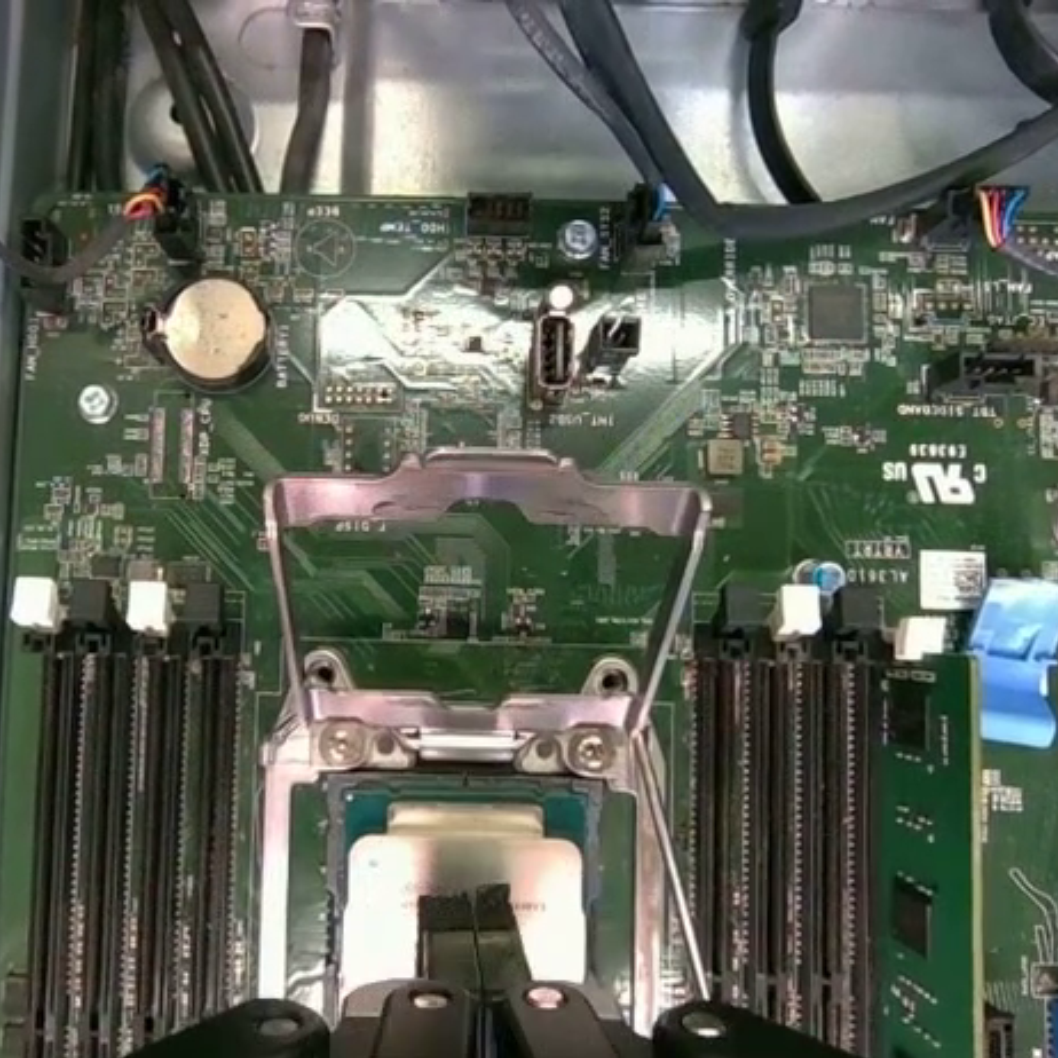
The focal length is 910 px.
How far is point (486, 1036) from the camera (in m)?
0.110
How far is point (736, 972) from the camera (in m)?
0.168
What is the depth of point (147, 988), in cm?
16.9
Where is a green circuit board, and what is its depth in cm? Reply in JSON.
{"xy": [782, 383], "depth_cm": 17.9}
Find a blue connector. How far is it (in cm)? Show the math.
Pixel: (1022, 619)
Opposite edges: (1002, 740), (1030, 580)
Apparent size = √((1030 - 1002)² + (740 - 580)²) = 162 px
True size ≈ 3.0 cm
Depth = focal length · true size / apparent size = 910 · 3.0 / 162 = 16.9 cm
